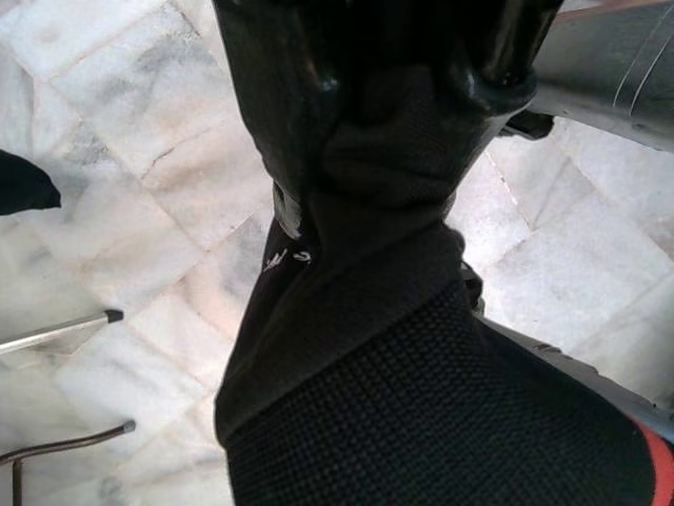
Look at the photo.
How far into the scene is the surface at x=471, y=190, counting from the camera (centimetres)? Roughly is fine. Around 81 centimetres.
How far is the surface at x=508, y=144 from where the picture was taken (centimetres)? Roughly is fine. Around 79 centimetres.
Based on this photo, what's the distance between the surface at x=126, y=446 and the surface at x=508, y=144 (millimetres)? Around 1095 millimetres.
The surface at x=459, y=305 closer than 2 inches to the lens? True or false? False.
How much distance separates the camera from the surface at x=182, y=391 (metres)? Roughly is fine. Around 0.97 metres.
